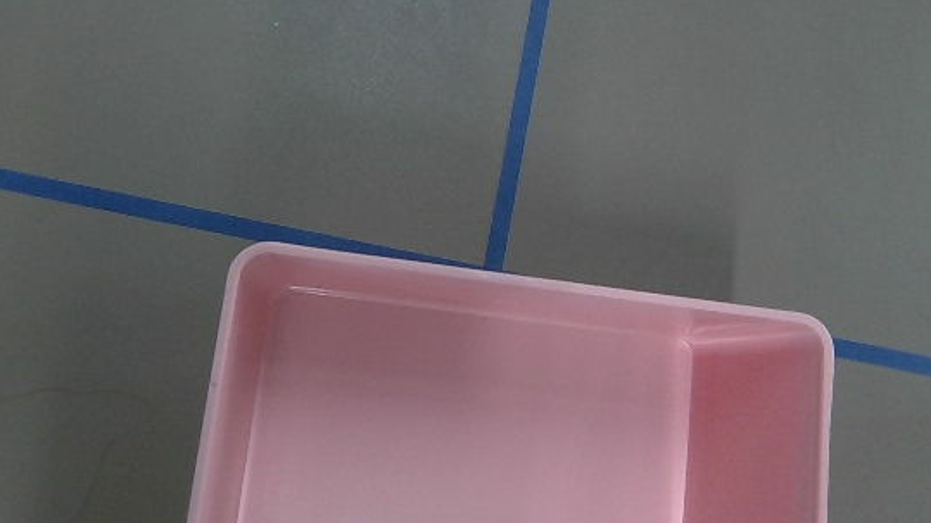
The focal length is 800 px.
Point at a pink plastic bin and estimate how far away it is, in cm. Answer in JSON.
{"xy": [443, 447], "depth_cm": 39.9}
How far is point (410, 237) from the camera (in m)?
0.415
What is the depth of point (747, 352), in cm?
37.7
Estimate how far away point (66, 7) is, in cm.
41.1
